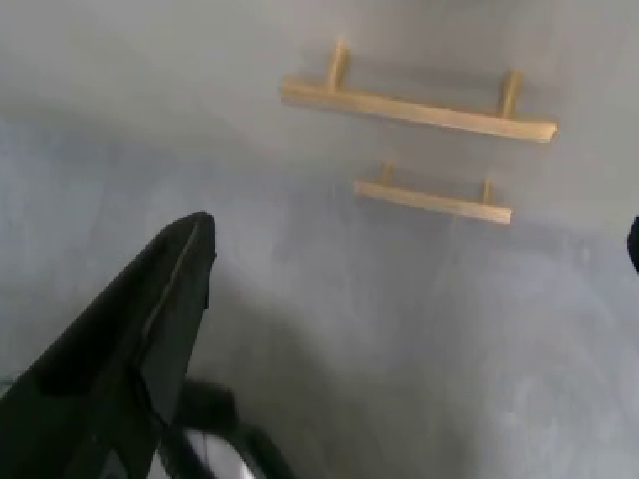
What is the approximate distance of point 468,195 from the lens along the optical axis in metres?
0.498

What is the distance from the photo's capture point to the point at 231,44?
32.8cm

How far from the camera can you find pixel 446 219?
700mm

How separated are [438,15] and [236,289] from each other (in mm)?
562

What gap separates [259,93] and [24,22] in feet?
0.526

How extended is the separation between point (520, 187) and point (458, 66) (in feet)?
0.656

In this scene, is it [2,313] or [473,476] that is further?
[2,313]

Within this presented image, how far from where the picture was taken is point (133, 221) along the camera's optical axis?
2.641 ft

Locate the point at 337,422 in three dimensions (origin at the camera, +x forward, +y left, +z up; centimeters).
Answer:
(70.9, -2.5, -23.5)

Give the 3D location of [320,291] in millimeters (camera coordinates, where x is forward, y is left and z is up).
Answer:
(725, -4, -68)

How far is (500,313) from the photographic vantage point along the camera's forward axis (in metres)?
0.668

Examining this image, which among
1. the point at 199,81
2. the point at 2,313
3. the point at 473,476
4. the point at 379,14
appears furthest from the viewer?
the point at 2,313

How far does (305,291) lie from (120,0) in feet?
1.533

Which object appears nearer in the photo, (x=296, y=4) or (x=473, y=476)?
(x=296, y=4)

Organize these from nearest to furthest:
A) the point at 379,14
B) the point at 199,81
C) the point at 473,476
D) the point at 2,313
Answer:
1. the point at 379,14
2. the point at 199,81
3. the point at 473,476
4. the point at 2,313

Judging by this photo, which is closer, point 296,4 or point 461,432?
point 296,4

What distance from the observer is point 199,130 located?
54.3 centimetres

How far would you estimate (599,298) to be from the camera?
643mm

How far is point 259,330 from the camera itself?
0.735 metres

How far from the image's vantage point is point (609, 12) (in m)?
0.200

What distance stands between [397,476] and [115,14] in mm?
594

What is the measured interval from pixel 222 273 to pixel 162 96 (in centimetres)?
33.5

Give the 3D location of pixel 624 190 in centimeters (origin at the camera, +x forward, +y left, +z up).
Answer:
(38.2, -22.5, 3.6)
